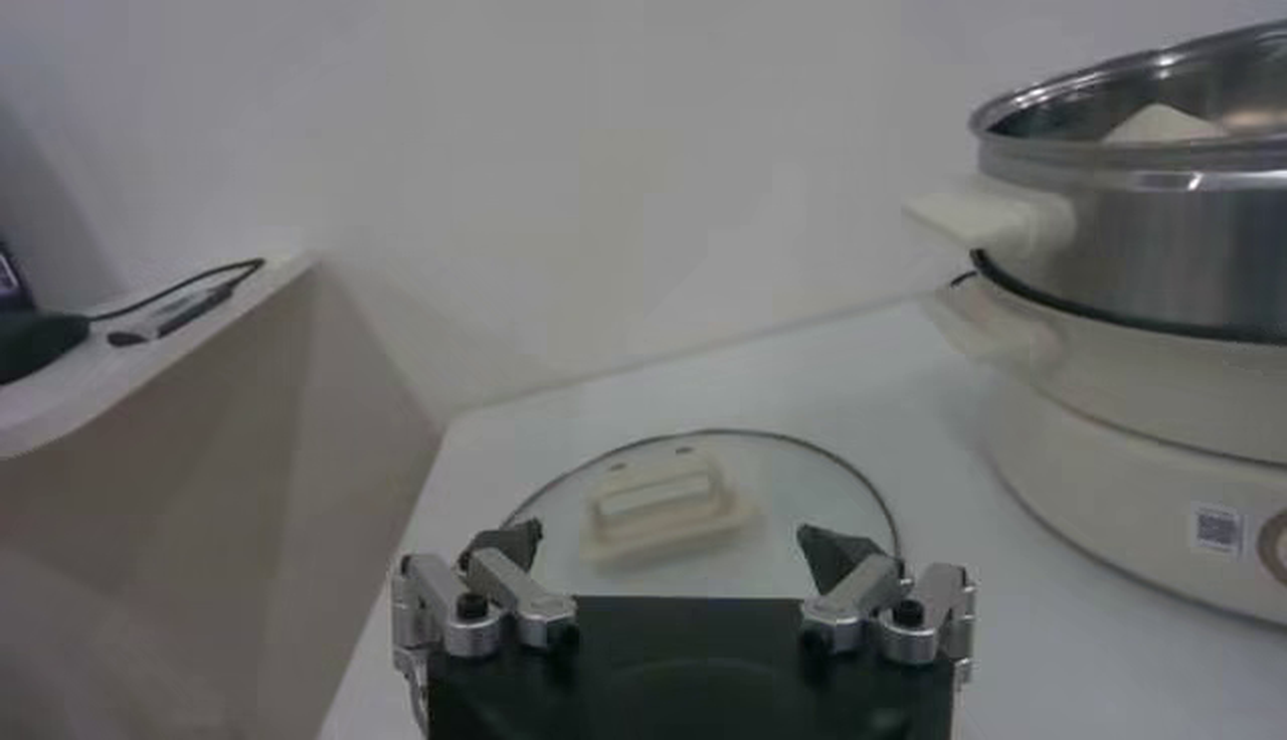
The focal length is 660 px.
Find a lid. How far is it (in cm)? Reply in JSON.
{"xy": [672, 519], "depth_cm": 40.6}
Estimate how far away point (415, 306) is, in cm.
65.3
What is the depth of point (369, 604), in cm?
81.4
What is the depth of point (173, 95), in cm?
55.8
